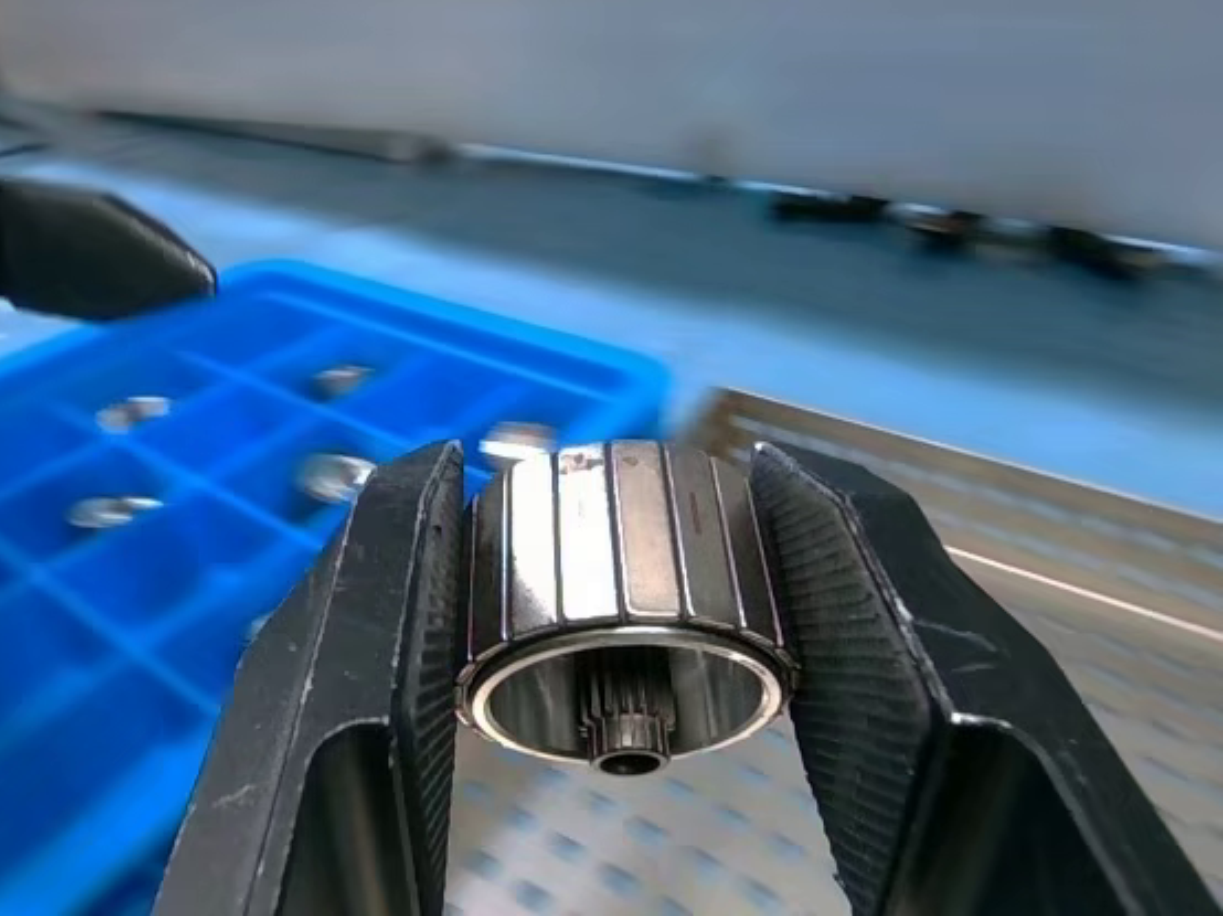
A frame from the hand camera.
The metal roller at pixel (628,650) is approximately 0.028 meters in width.
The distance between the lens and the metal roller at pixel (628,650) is 0.083 meters.
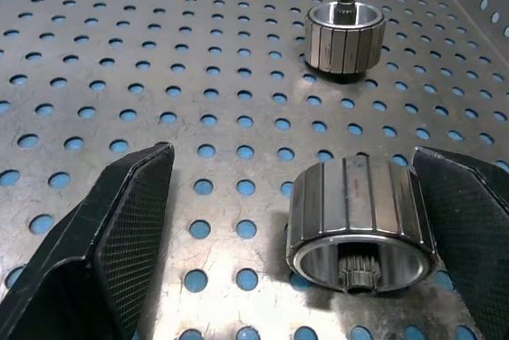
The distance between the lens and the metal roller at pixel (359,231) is 0.078 meters.
